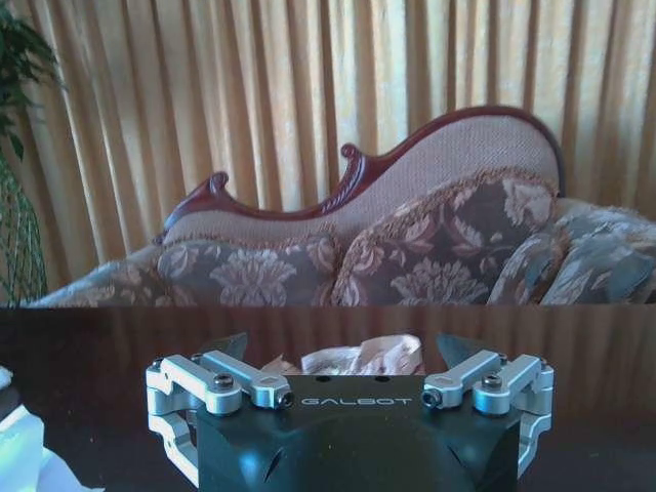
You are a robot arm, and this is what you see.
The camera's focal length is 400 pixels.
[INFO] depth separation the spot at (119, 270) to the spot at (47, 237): 0.98 meters
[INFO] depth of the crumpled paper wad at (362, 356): 0.37 meters
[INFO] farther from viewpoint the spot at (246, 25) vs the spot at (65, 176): the spot at (65, 176)
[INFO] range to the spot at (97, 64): 2.16 meters
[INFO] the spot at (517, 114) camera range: 1.48 meters
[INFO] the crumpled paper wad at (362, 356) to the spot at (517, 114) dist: 1.43 meters
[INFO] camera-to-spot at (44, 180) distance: 2.37 meters
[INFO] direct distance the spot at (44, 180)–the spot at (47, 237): 0.34 meters
